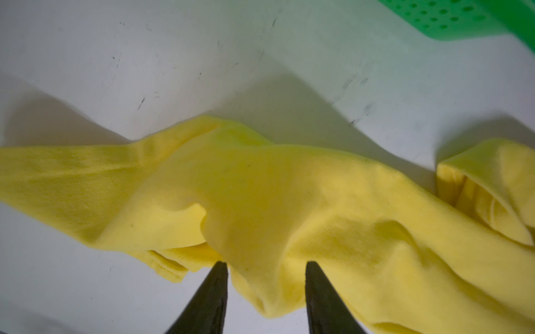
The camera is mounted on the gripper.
(1) State the lateral offset of the yellow cloth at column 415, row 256 with respect to the gripper tips. I need it in centimeters. Tell me briefly.
Solution: For the yellow cloth: 12.2 cm to the right.
(2) how far ahead along the gripper direction is the yellow cloth
I need it in centimeters. Tell me briefly.
Solution: Something like 4.2 cm.
